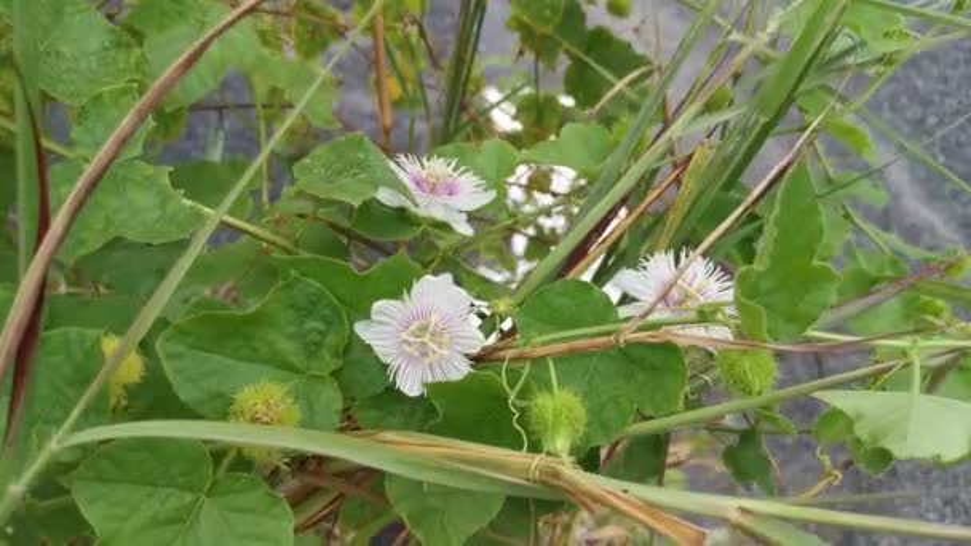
What distance separates the blade of grass located at <599, 211> from the surface at <800, 208>?
A) 14.8 cm
B) 9.0 cm
B
What distance separates the green leaf located at <320, 444> from the thin branch located at <727, 222>?
A) 19.1 cm
B) 31.6 cm
A
What distance separates the sunlit leaf located at <262, 353> from the hairy green fruit located at <558, 420>?
A) 11.2 cm
B) 22.7 cm
A
What distance separates the surface at <617, 344> from the unripe fruit located at <264, 412>?
A) 24.1 cm
B) 12.5 cm
B
What distance separates the surface at <411, 399> from the surface at <468, 412>?
A) 3.0 cm
B) 0.8 cm
C) 1.5 cm
A
